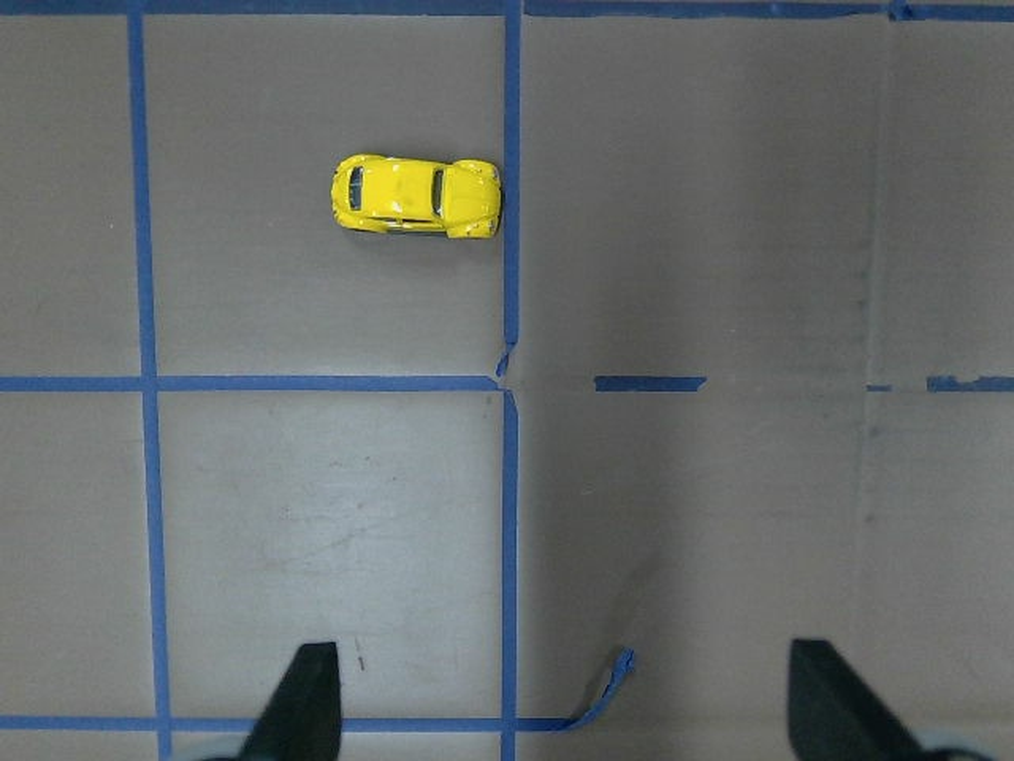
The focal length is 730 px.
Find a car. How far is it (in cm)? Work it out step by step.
Pixel: (382, 194)
Edges: (331, 191), (499, 200)
Apparent size = √((499 − 331)² + (200 − 191)²) = 168 px
Actual size ≈ 10.5 cm
Distance from the camera = focal length × actual size / apparent size = 730 × 10.5 / 168 = 45.6 cm
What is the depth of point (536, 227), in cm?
48.4
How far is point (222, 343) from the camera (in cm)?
48.9
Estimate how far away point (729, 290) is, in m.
0.49
